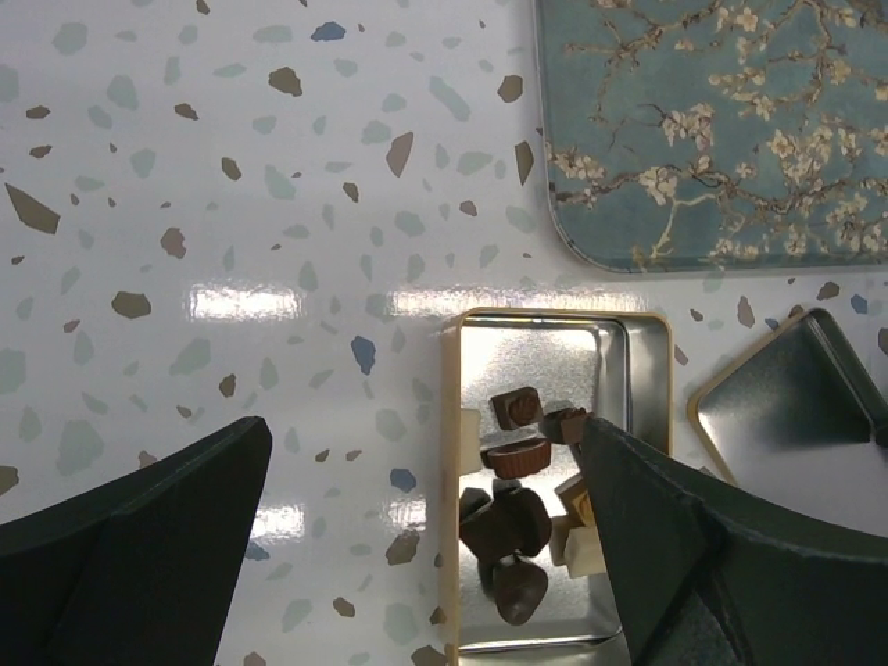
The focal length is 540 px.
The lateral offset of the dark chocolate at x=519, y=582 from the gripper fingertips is 1.7 inches right.
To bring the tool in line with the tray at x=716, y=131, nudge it right.
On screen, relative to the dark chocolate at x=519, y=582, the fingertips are higher.
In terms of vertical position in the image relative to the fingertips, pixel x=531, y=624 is further down.
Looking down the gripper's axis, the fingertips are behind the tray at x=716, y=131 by 9.6 inches.
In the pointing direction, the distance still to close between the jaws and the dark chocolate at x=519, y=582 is 0.5 inches.
